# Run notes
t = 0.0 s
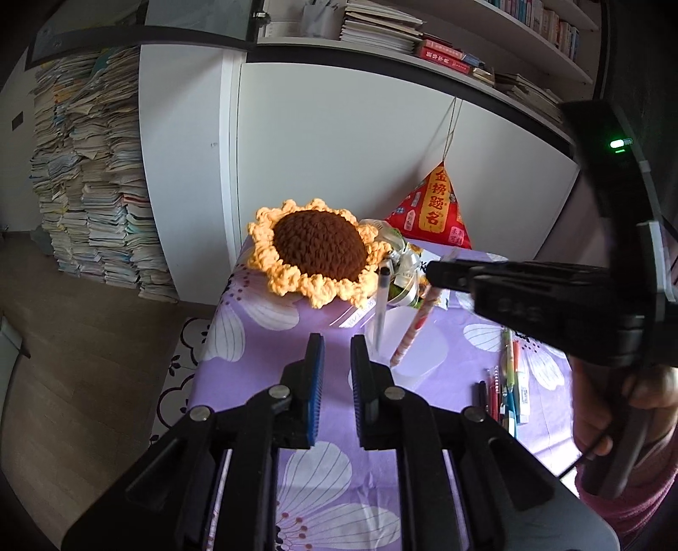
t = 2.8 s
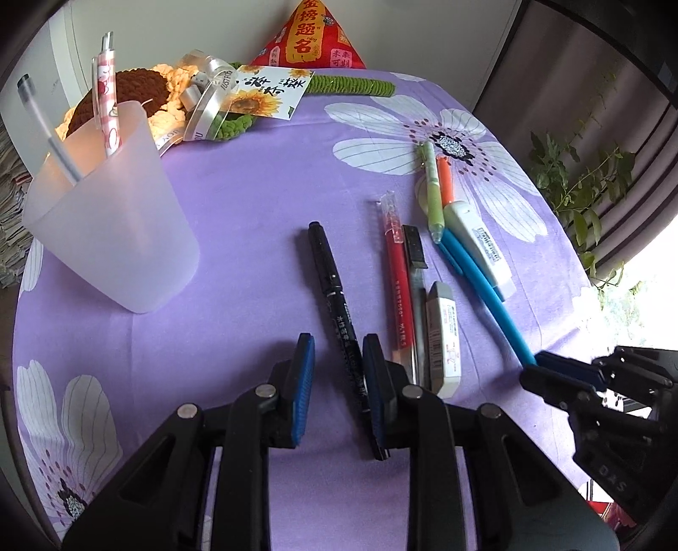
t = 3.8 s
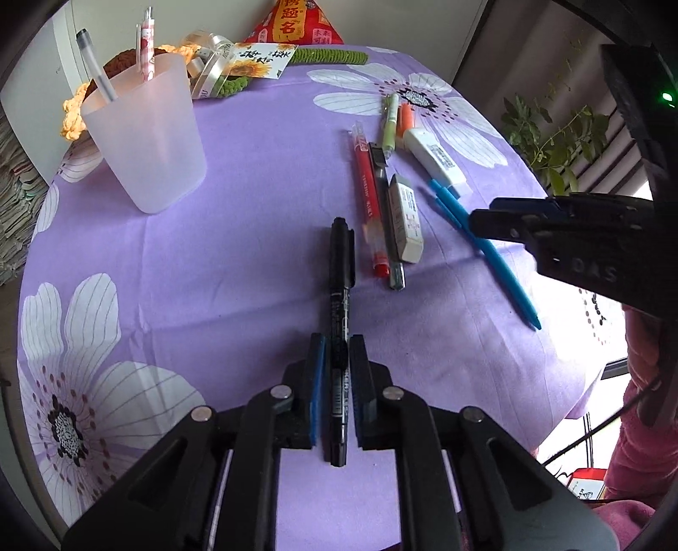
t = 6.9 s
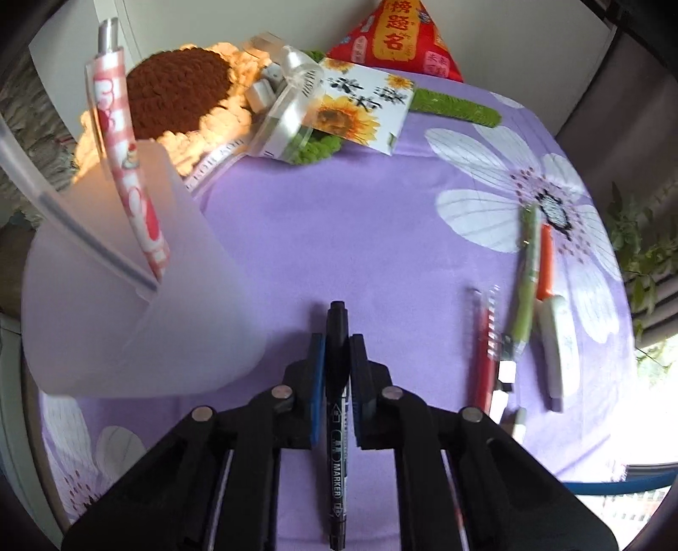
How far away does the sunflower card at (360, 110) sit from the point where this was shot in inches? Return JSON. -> {"result_in": 6.4}
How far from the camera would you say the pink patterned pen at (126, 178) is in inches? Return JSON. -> {"result_in": 2.0}
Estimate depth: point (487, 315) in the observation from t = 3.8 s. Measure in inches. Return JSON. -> {"result_in": 6.1}
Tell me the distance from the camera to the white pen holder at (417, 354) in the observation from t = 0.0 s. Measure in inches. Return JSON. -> {"result_in": 8.3}
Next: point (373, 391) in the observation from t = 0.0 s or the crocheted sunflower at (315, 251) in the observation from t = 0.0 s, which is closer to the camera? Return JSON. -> {"result": "point (373, 391) in the observation from t = 0.0 s"}
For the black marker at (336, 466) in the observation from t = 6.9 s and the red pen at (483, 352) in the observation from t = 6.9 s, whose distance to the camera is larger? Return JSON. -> {"result": "red pen"}
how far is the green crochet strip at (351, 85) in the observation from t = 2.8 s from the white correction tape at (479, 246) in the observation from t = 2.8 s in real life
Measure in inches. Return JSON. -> {"result_in": 9.3}
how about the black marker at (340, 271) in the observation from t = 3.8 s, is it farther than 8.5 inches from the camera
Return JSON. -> {"result": false}
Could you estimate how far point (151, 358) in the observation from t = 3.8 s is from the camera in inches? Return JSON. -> {"result_in": 4.5}
